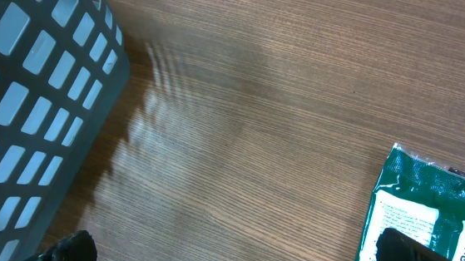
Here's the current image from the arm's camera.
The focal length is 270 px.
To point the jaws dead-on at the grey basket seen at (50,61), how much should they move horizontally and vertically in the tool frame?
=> 12.6 centimetres to the left / 4.6 centimetres up
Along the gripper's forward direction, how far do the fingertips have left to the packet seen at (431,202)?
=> around 12.0 centimetres
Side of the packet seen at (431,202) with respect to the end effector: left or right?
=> right
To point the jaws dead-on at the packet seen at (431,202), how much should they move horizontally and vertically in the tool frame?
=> 17.1 centimetres to the right / 7.2 centimetres down
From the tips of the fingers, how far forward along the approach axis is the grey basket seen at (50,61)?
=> around 11.8 centimetres
